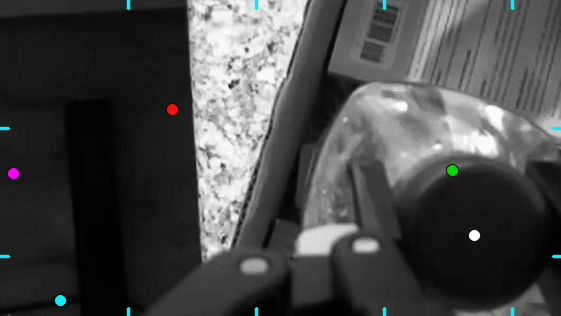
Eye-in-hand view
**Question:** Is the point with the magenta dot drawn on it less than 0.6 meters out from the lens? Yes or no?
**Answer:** no

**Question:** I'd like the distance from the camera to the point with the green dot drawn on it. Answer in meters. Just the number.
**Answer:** 0.15

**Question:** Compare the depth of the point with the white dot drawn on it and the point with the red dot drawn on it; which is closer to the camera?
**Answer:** point with the white dot drawn on it

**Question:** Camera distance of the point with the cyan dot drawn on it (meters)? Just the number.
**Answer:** 1.39

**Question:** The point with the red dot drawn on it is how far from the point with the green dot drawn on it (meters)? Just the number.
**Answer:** 1.28

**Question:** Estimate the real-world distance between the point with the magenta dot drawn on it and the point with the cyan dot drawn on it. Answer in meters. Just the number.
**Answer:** 0.24

